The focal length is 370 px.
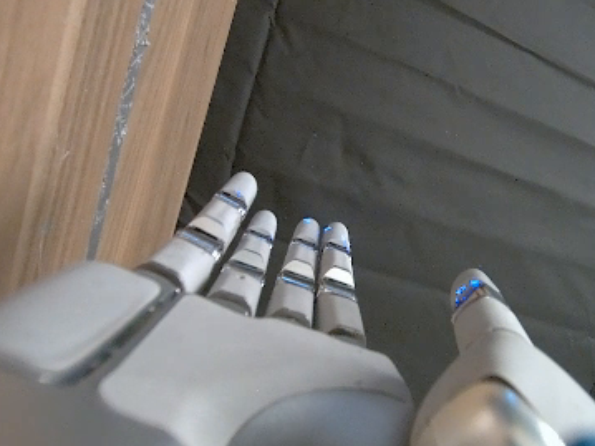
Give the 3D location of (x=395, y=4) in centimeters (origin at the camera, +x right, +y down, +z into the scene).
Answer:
(14.2, -28.7, 51.7)

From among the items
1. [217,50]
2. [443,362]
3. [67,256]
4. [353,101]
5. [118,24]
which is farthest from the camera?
[443,362]

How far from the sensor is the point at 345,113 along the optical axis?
0.543 meters

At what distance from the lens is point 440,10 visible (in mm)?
519

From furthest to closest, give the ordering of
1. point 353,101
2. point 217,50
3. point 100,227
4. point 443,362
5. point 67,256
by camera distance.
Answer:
point 443,362 > point 353,101 > point 217,50 > point 100,227 > point 67,256

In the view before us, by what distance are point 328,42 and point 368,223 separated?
249 millimetres

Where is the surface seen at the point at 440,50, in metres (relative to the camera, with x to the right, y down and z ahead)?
(0.213, -0.235, 0.528)

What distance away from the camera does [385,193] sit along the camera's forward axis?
0.565 meters

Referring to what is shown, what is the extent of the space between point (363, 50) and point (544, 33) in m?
0.282

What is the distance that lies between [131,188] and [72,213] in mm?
92

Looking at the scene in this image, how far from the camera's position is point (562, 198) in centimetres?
57.0

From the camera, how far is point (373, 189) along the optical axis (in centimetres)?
56.4

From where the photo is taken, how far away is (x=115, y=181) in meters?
0.315

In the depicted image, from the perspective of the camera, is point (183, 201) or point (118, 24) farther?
point (183, 201)

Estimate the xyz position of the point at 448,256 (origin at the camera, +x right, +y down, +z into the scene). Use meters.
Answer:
(0.252, 0.051, 0.584)

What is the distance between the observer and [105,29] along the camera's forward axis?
0.236 metres

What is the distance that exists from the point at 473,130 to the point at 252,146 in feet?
1.107

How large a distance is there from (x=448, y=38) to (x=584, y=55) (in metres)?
0.226

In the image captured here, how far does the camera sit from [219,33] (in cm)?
48.1

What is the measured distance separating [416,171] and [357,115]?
0.401 feet

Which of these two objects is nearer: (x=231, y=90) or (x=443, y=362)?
(x=231, y=90)

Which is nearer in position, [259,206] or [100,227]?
[100,227]

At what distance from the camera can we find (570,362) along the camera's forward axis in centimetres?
62.7
